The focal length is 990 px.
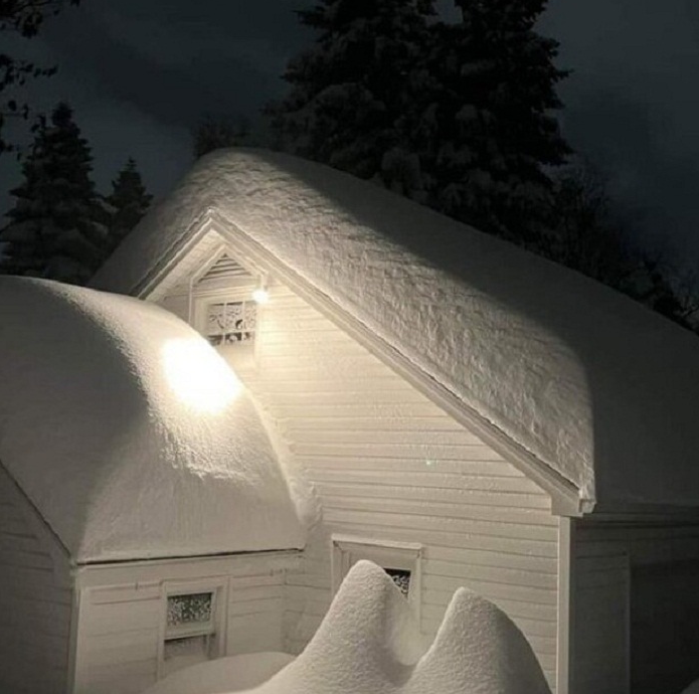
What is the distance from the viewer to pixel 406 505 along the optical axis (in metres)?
11.1

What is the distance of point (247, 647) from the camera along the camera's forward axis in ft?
37.4

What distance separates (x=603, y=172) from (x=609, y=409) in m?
30.2

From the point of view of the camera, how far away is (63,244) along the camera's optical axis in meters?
28.8

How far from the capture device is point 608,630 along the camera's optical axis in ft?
33.4

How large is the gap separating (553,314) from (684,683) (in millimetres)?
4717

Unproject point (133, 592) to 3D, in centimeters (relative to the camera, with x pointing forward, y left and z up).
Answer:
(1007, 220, -250)

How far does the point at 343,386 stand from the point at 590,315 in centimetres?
386

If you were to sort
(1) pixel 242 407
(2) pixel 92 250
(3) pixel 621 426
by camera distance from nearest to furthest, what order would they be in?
(3) pixel 621 426 < (1) pixel 242 407 < (2) pixel 92 250

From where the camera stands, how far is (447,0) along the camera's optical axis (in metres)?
78.9

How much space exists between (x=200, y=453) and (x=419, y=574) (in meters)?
2.75

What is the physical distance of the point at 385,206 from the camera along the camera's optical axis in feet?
49.9

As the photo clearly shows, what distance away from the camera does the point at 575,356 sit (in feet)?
33.5

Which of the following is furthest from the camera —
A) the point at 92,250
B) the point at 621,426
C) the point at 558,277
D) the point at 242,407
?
the point at 92,250

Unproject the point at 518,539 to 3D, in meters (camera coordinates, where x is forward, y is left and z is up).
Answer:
(10.11, -1.72, -1.96)

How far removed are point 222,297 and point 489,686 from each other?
696 cm

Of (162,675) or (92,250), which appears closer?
(162,675)

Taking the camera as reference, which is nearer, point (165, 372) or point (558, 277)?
point (165, 372)

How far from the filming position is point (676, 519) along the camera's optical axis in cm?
1133

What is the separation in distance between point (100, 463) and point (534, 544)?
447 cm

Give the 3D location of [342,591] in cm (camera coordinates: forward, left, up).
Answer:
(950, 7, -235)

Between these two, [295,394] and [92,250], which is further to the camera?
[92,250]

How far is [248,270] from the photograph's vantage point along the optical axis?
1310 centimetres
